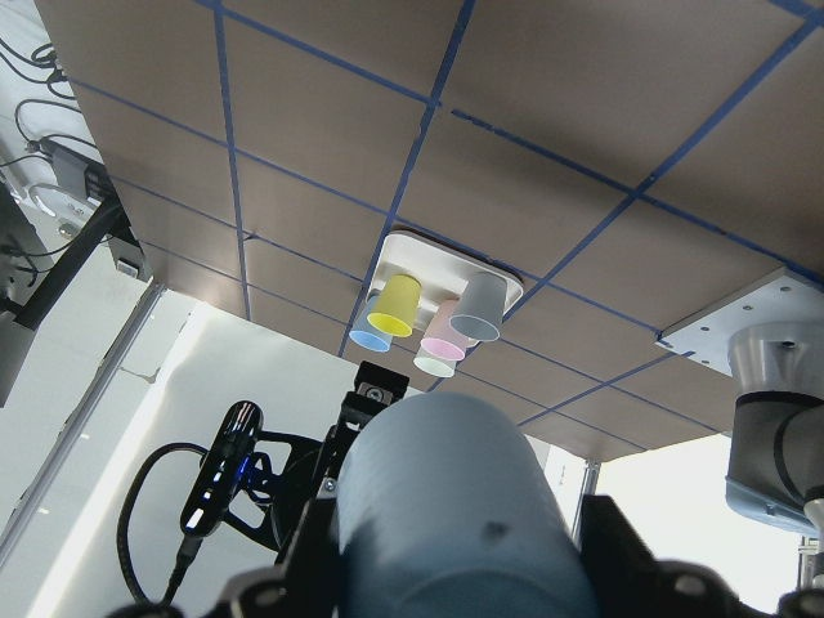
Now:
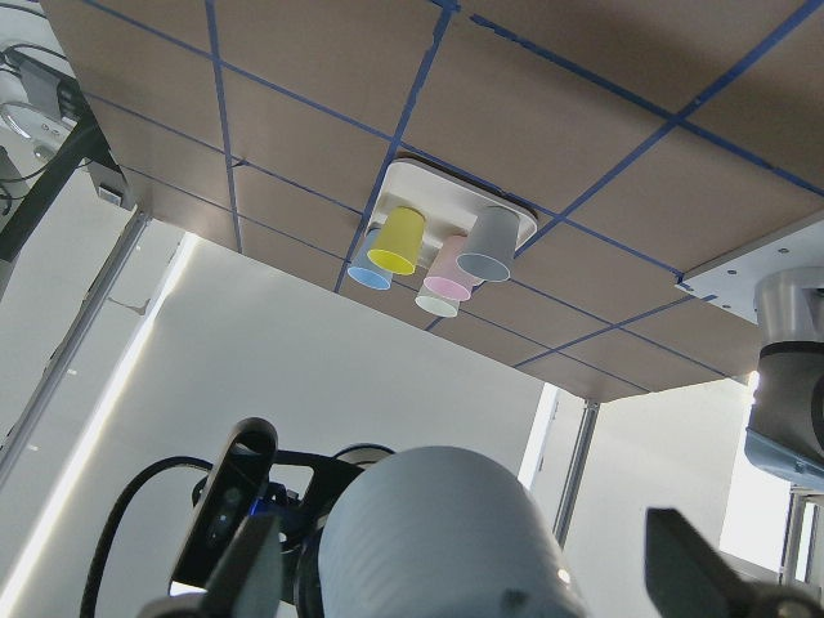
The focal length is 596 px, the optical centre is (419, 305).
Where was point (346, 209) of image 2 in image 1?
[348, 277]
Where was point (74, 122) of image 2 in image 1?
[98, 202]
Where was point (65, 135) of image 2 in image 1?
[89, 214]
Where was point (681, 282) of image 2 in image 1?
[661, 339]
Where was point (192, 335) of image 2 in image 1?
[200, 402]
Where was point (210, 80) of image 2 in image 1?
[224, 164]
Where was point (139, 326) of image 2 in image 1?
[150, 394]
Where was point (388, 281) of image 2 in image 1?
[387, 343]
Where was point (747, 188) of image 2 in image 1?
[707, 252]
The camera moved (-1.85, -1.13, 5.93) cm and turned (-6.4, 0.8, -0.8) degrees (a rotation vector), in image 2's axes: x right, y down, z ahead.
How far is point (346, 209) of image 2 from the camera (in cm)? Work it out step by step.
In image 1: (348, 277)
Lens distortion: small
With the camera's turn undone = (348, 277) rotated by (6.4, -0.8, 0.8) degrees = (340, 208)
Disparity in x = 340 − 346 = -6 px, too small to triangulate
Estimated depth ≈ 99.6 cm
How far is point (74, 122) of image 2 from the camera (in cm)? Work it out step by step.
In image 1: (98, 202)
Lens distortion: small
With the camera's turn undone = (98, 202) rotated by (6.4, -0.8, 0.8) degrees = (80, 126)
Disparity in x = 80 − 74 = 6 px, too small to triangulate
Estimated depth ≈ 112.2 cm
